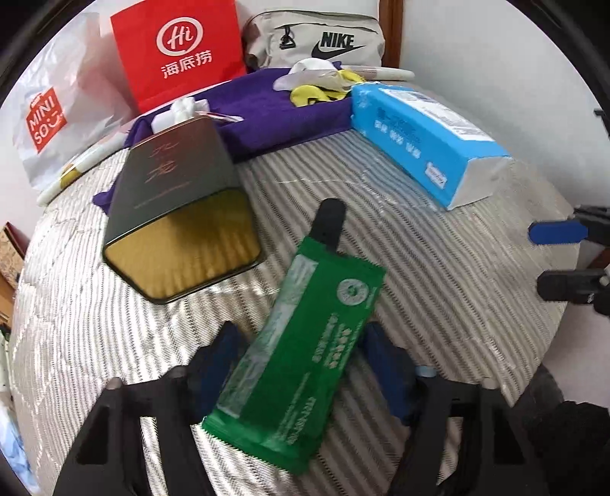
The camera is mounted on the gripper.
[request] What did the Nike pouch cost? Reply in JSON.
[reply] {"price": null, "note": "can't tell from the photo"}
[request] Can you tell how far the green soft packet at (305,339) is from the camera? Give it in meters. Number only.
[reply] 0.113
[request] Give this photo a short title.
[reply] Gripper and Items on a Table
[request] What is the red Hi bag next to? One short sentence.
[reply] The red Hi bag is next to the Nike pouch.
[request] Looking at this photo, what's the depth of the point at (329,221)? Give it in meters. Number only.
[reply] 0.161
